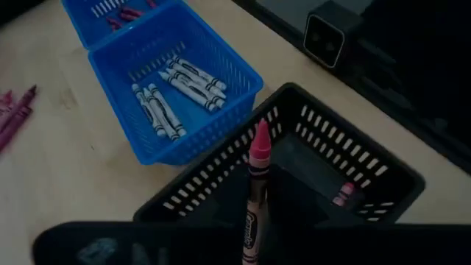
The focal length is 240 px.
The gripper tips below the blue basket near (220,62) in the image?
Yes.
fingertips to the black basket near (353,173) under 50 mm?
No
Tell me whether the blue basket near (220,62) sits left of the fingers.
Yes
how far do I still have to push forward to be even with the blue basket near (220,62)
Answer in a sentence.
Only counting the approach direction, the blue basket near (220,62) is forward of the fingertip plane by 15.1 cm.
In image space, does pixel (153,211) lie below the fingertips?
Yes.
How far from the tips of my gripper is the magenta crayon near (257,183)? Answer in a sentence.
Right now, the magenta crayon near (257,183) is 0.7 cm from the gripper tips.
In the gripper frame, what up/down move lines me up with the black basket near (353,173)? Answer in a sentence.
The TCP, moving up or down in the gripper's frame to center on the black basket near (353,173), needs to go 3.6 cm down.
